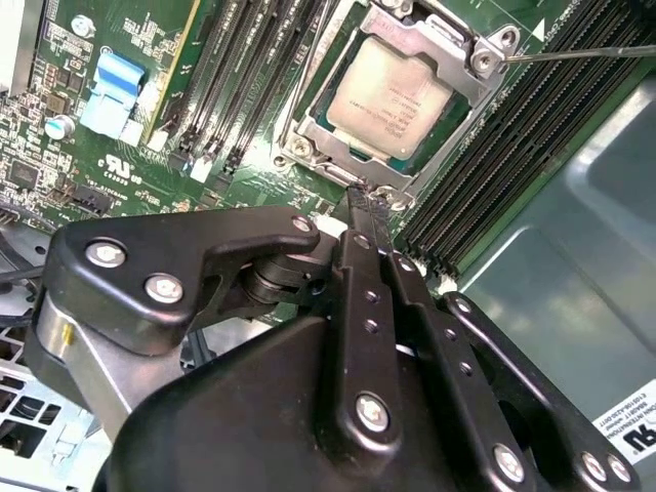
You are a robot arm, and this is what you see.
How far back from the lens is the cover at <420, 32>? No need to be exact.
=> 155 mm
Camera-to-point <316, 34> range? No need to be exact.
=> 158 mm
How far does point <104, 57> lie from the point of view of this shot? No need to be exact.
=> 160 mm
